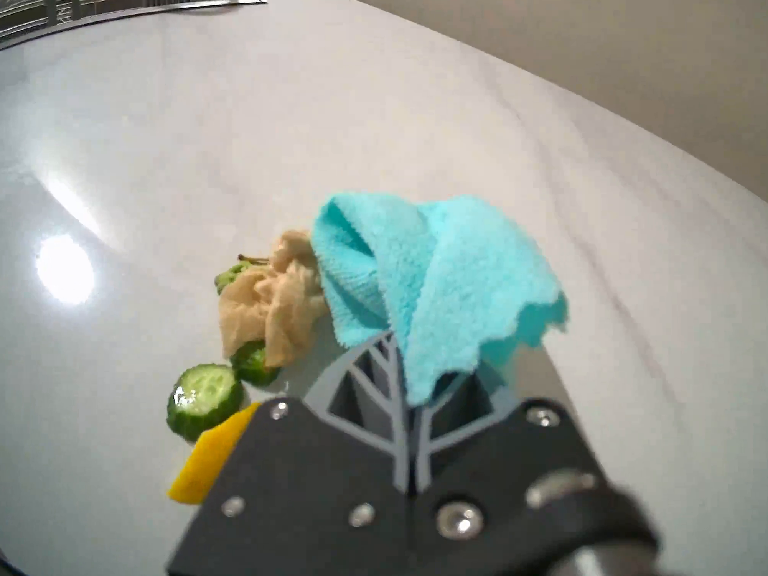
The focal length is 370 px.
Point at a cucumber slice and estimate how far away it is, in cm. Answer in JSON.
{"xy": [206, 396], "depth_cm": 12.5}
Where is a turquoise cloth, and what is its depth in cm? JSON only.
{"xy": [373, 238], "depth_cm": 11.6}
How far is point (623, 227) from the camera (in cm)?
33.2
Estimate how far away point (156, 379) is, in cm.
13.0
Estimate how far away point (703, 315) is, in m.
0.27
